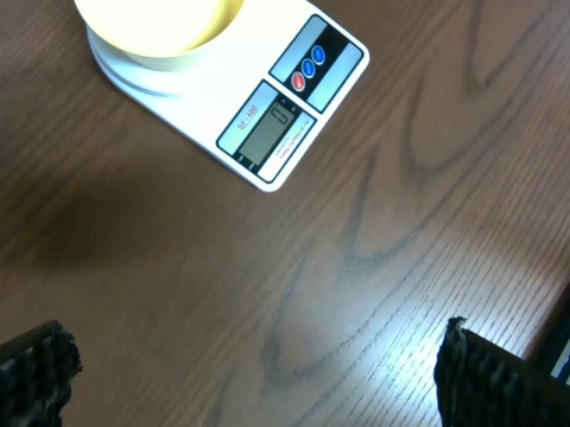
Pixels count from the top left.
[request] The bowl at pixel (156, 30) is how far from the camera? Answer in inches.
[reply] 11.3 in
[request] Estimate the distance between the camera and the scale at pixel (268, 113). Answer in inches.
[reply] 12.3 in
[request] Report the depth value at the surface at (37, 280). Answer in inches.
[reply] 11.6 in
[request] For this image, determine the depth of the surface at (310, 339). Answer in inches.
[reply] 12.3 in
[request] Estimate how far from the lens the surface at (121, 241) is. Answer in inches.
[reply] 12.0 in
